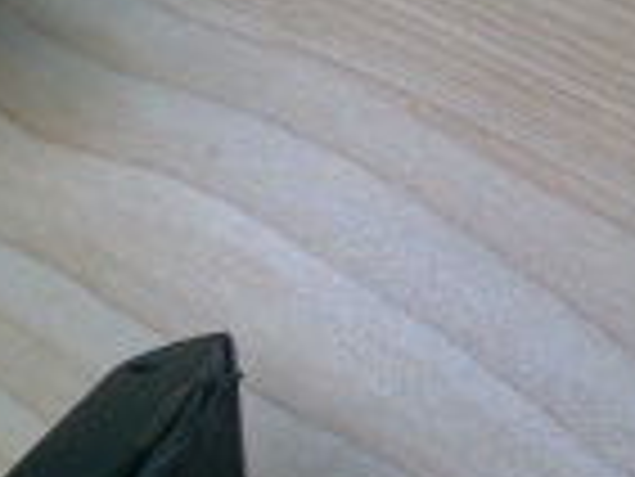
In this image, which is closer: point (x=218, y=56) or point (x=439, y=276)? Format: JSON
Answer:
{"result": "point (x=439, y=276)"}
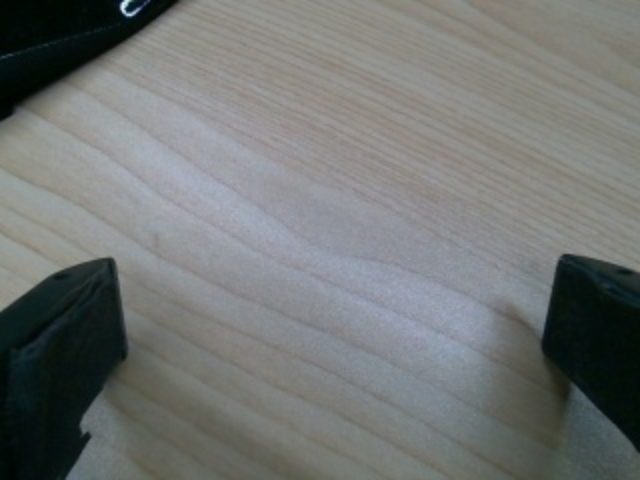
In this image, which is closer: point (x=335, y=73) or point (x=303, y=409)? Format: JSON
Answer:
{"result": "point (x=303, y=409)"}
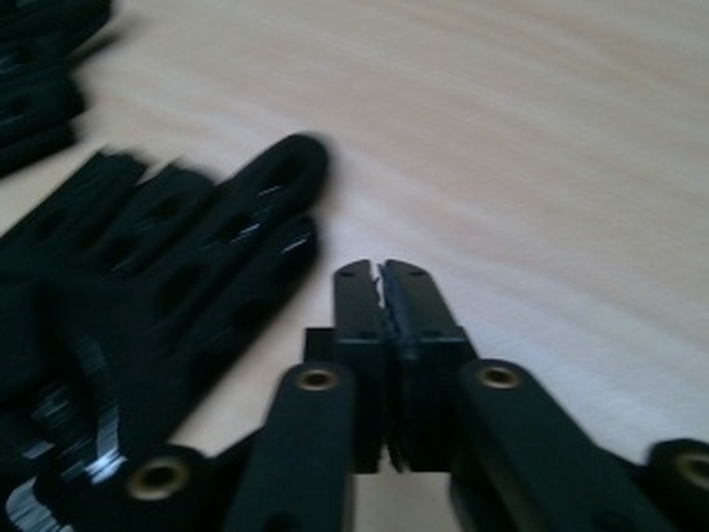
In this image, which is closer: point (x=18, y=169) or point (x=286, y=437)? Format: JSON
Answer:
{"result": "point (x=286, y=437)"}
